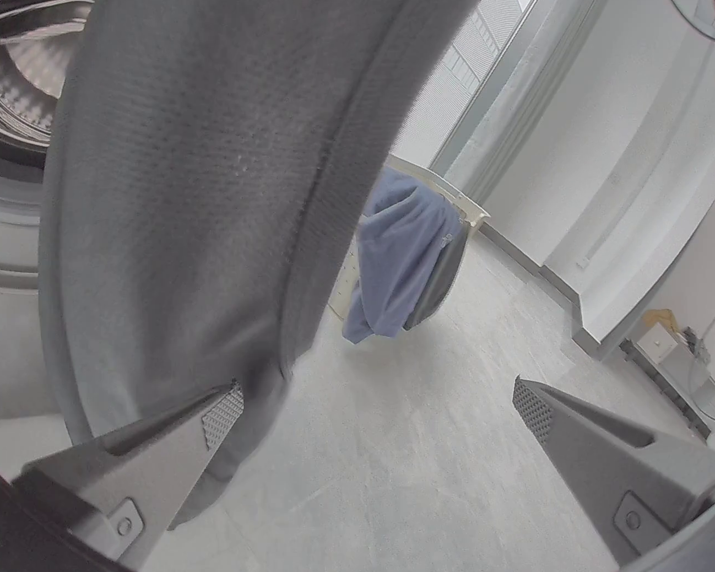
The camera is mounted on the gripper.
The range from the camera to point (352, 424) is forty-nine centimetres.
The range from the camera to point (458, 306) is one hundred three centimetres.
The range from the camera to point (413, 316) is sixty-nine centimetres.
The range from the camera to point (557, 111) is one hundred fifty-nine centimetres.
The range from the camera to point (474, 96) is one hundred fifty-four centimetres.
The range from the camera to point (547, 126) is one hundred sixty-seven centimetres.
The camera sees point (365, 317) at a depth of fifty-four centimetres.
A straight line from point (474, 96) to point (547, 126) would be sixty-eight centimetres long.
